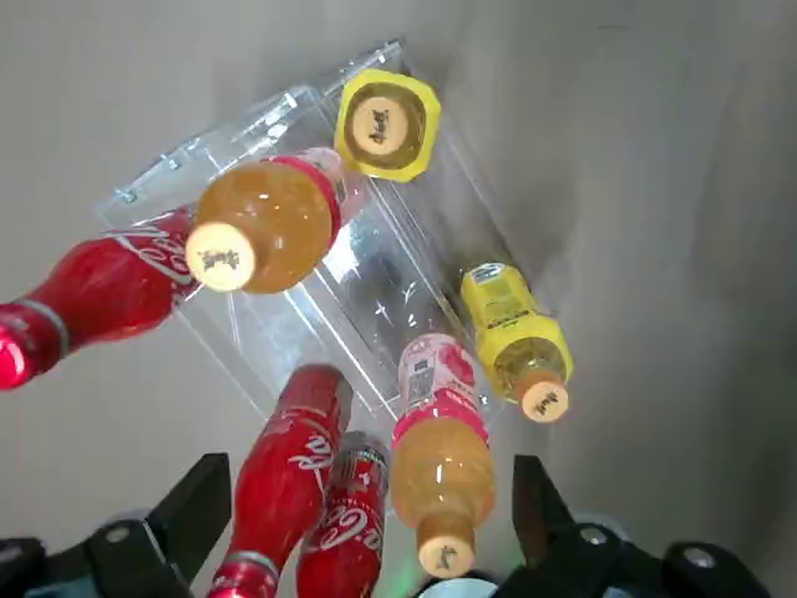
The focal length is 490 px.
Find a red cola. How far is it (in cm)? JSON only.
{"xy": [297, 454], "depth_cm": 26.9}
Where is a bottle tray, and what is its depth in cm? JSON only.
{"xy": [374, 273], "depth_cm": 49.9}
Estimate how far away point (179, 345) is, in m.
0.539
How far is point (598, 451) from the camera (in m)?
0.565
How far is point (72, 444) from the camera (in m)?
0.590
